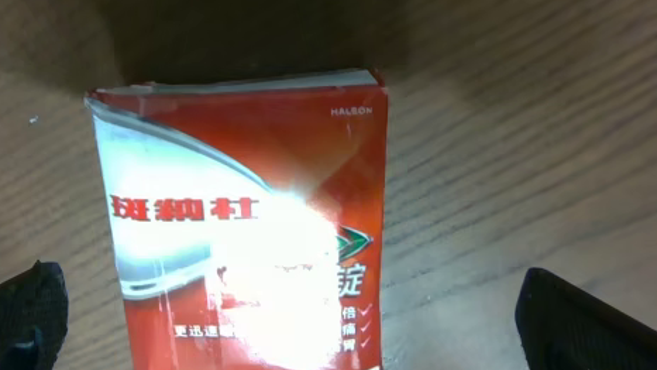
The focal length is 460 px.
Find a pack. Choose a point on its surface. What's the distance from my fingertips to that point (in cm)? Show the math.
Where the fingertips would meet: at (289, 303), depth: about 9.5 cm
Pack: at (243, 163), depth: about 10.5 cm
Ahead = object depth - fingertip depth = 10.5 - 9.5 = 1.0 cm
Right of the fingertips: about -1.1 cm
Down from the fingertips: about -2.8 cm
Total distance = sqrt(ahead^2 + right^2 + down^2) = sqrt(1.0^2 + (-1.1)^2 + (-2.8)^2) = 3.2 cm
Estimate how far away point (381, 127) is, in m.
0.10
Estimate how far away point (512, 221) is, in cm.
14.7
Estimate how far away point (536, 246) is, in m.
0.15
